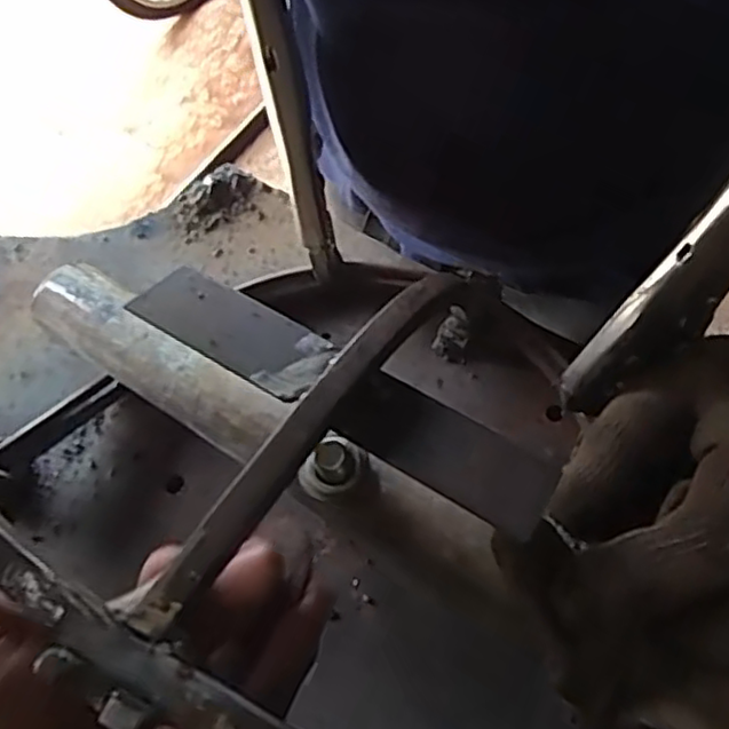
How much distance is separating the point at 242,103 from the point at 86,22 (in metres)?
0.378

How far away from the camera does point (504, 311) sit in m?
0.321

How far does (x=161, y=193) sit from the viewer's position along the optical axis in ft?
4.819

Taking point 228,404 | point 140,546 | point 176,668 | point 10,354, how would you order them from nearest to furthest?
point 176,668, point 228,404, point 140,546, point 10,354

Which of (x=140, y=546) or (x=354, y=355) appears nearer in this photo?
(x=354, y=355)

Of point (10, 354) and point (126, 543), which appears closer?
point (126, 543)

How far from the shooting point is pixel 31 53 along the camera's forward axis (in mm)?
1499

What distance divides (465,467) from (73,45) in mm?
1678

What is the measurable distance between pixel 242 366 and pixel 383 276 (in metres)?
0.126

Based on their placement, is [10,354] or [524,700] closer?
[524,700]

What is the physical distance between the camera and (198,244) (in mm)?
365

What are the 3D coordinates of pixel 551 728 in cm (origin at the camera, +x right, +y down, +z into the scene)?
(6.6, 12.4, 25.8)

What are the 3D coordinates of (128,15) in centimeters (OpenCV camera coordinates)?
(-53.3, -80.7, 169.4)

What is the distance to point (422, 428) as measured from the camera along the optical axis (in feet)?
0.702

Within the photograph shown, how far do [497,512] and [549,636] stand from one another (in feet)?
0.121

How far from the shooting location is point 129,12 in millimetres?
1703

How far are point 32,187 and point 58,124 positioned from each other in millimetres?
150

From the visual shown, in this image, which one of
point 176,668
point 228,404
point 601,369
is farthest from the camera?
point 228,404

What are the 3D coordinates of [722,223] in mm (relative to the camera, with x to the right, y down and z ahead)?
(103, -40, 196)

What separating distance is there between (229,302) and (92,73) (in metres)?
1.624

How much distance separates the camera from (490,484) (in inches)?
8.03

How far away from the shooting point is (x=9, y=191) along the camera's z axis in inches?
59.10

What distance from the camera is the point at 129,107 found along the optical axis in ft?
5.734
